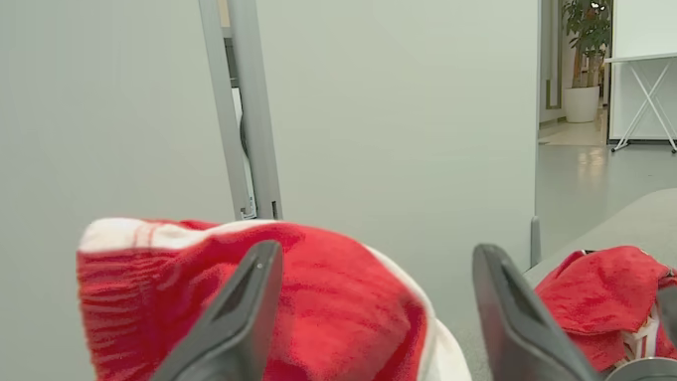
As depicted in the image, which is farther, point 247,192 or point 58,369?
point 247,192

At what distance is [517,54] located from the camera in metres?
1.271

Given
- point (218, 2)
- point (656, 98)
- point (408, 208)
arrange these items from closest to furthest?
point (218, 2), point (408, 208), point (656, 98)

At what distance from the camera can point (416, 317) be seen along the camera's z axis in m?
0.118

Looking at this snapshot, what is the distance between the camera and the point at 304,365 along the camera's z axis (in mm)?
106

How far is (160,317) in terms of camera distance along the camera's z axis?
0.122 meters

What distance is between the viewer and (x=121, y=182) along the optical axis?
0.598 meters

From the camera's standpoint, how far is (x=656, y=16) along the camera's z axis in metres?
3.472

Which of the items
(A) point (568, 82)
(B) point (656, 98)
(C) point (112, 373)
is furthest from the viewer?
(A) point (568, 82)

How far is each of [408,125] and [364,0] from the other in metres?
0.245

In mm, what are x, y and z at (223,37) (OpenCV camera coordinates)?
(-155, -207, 691)

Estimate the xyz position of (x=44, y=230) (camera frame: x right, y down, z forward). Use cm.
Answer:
(-31.9, 4.4, 53.9)

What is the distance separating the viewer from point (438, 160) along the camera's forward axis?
41.70 inches

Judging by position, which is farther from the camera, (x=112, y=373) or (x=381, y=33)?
(x=381, y=33)

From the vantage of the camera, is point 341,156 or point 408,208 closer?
point 341,156

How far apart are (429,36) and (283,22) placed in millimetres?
370

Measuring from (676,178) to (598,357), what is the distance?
3.059 metres

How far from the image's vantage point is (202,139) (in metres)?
0.671

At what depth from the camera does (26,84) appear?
52.3 cm

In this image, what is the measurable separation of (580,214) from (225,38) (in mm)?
2268

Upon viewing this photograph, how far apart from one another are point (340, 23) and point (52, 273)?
563 millimetres

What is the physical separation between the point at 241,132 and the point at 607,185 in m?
2.792

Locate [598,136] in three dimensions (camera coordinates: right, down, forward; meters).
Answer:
(2.429, -0.500, 4.475)
